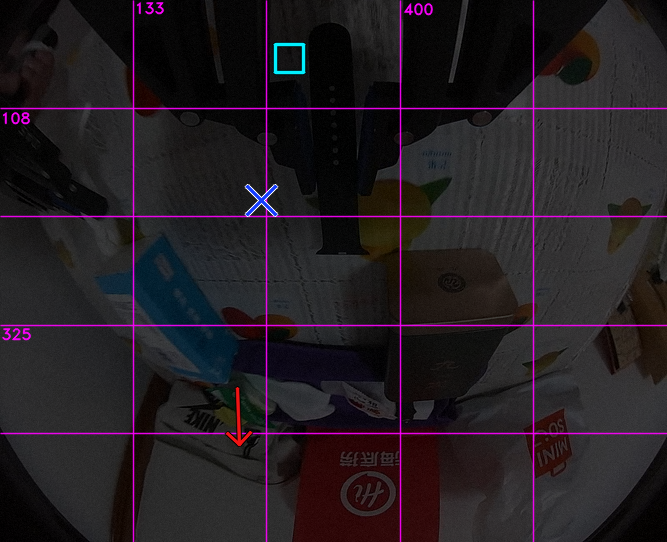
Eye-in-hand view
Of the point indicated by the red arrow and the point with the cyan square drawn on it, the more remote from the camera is the point indicated by the red arrow.
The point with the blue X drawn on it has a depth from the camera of 159 mm.
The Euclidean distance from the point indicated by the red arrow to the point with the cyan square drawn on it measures 534 mm.
